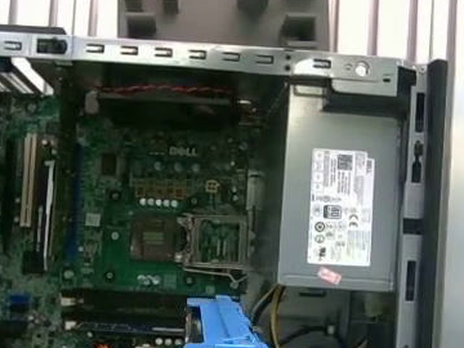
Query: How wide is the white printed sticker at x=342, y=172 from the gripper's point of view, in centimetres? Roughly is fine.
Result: 4 centimetres wide.
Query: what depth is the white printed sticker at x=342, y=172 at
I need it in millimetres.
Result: The white printed sticker at x=342, y=172 sits about 345 millimetres away.
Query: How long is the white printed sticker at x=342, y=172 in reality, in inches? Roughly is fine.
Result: Probably 3 inches.
